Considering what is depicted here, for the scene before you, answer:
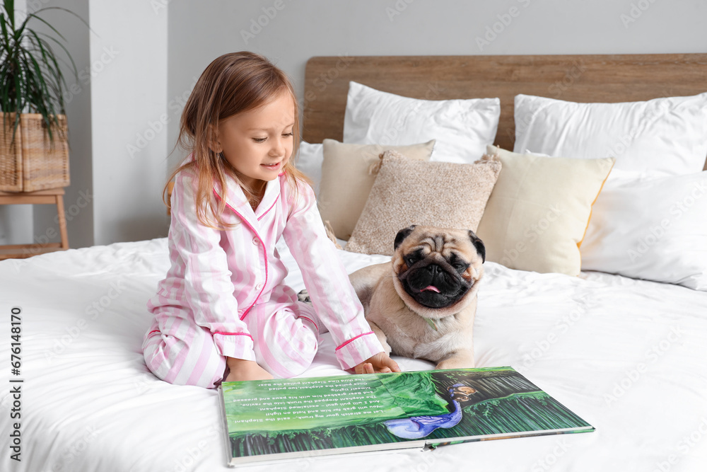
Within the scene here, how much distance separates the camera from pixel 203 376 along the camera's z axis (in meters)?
0.83

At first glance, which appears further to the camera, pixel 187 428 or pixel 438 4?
pixel 438 4

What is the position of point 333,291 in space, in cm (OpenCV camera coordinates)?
(-4, 11, 100)

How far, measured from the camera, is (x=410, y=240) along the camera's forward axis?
101cm

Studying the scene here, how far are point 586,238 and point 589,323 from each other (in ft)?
1.75

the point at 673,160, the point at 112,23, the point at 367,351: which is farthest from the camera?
the point at 112,23

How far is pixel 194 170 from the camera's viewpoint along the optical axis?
960 mm

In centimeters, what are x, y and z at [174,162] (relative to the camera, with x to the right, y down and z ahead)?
(-117, -48, 343)

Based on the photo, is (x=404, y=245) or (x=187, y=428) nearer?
(x=187, y=428)

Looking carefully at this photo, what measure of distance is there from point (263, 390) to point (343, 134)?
1792 millimetres

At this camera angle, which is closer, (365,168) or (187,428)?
(187,428)

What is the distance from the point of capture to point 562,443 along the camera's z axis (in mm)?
645

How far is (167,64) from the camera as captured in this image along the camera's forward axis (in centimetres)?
323

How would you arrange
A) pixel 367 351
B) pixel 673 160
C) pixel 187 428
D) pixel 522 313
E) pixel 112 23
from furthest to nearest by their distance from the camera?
1. pixel 112 23
2. pixel 673 160
3. pixel 522 313
4. pixel 367 351
5. pixel 187 428

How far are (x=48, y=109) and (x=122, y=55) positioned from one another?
0.50m

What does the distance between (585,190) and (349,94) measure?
1223 mm

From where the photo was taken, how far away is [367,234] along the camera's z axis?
168 cm

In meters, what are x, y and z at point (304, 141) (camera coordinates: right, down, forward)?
(-0.23, -0.45, 2.51)

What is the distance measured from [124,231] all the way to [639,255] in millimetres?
2689

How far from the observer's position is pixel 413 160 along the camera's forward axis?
1718 millimetres

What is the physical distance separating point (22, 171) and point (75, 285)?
62.7 inches

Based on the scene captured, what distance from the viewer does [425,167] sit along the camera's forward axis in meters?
1.68

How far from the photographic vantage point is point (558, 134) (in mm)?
1799
